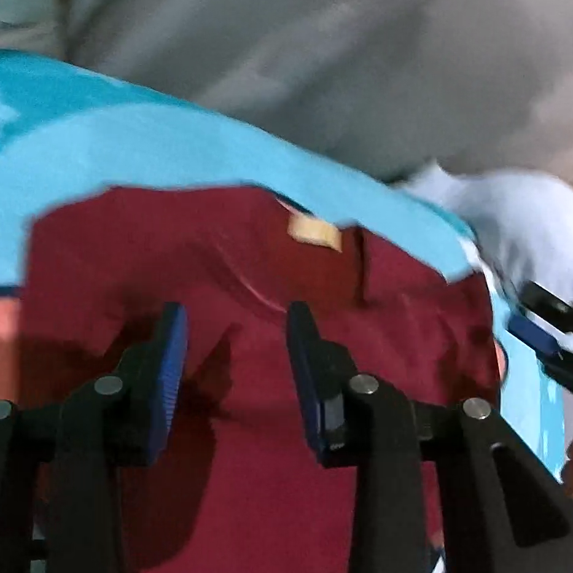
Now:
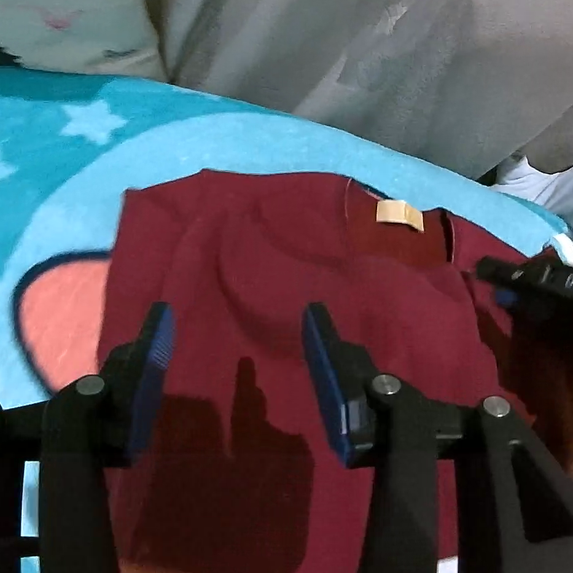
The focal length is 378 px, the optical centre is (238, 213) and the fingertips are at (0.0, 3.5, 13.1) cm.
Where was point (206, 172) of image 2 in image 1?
[111, 187]
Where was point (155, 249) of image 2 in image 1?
[61, 285]
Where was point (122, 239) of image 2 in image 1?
[23, 272]
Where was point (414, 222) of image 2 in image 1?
[332, 241]
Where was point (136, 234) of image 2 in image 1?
[39, 267]
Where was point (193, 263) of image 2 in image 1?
[107, 300]
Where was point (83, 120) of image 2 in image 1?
out of view
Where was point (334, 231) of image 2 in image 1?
[252, 255]
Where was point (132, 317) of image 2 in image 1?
[47, 363]
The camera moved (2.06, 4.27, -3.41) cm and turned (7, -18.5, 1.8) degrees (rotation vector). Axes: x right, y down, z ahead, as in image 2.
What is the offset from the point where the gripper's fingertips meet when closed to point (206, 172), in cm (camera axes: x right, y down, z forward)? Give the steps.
In image 1: (111, 187)
Lens distortion: small
Without the rotation = (111, 187) rotated by (-7, 18.5, -1.8) degrees = (238, 236)
Disparity in y = 236 − 172 = 64 px
Pixels from centre = 236 − 213 = 23 px
Depth = (focal length × move down − pixels from centre × move ahead) ÷ disparity = (378 × 4.27 − 23 × (-3.41)) ÷ 64 = (1614.06 − (-78.43)) ÷ 64 = 1692.49 ÷ 64 = 26.4 cm
Right of the camera = (x − centre x) × depth ÷ focal length = (206 − 238) × 26.4 ÷ 378 = -2.2 cm
Down from the camera = (y − centre y) × depth ÷ focal length = (172 − 213) × 26.4 ÷ 378 = -2.9 cm
From the fingertips = (right, down, depth) − fingertips = (-2.2, -2.9, 26.4) − (0.0, 3.5, 13.1) = (-2.2, -6.4, 13.3) cm
Between the fingers? no
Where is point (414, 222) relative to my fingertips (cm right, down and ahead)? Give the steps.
In image 1: (332, 241)
Lens distortion: too large to triangulate
Estimated depth ≈ 29.3 cm
Right of the camera ≈ 14.8 cm
Down from the camera ≈ 0.8 cm
From the fingertips = (right, down, depth) − fingertips = (14.8, 0.8, 29.3) − (0.0, 3.5, 13.1) = (14.8, -2.7, 16.2) cm
Between the fingers? no
